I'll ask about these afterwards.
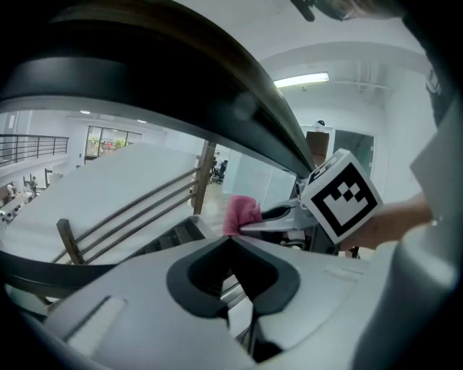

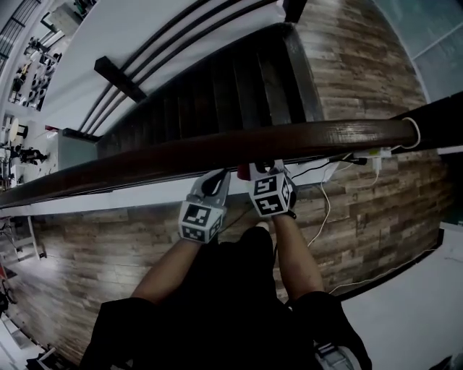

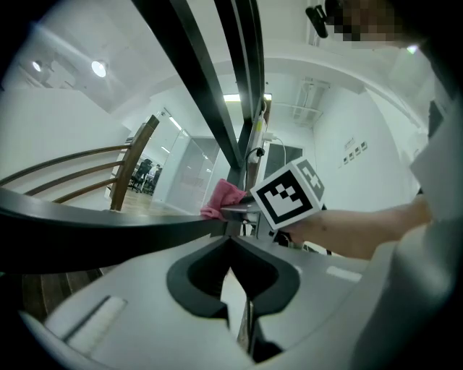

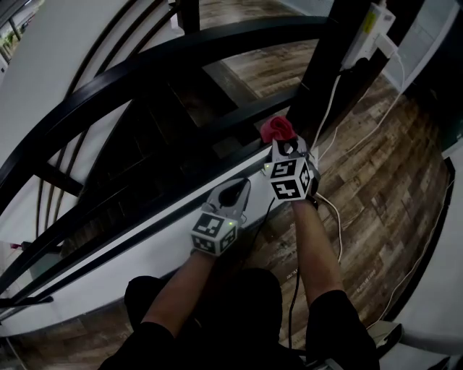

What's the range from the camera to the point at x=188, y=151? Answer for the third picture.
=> 9.9ft.
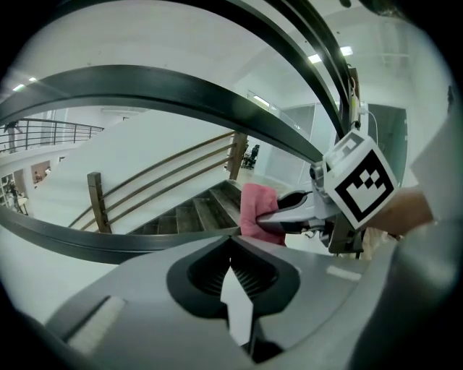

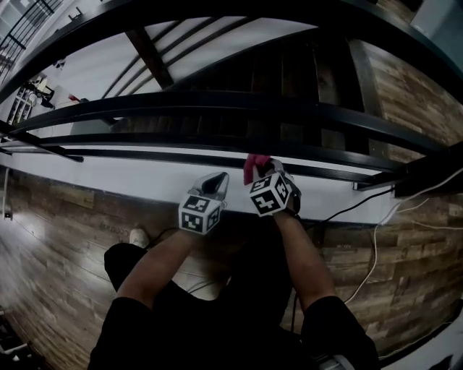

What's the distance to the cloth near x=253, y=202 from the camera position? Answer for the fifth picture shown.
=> 0.5ft.
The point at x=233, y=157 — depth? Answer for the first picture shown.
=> 10.1ft.
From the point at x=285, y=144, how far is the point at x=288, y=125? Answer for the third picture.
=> 2.1ft.
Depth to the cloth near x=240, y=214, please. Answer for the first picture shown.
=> 0.6ft.
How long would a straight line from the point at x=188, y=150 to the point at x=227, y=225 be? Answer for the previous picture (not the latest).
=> 3.2ft.
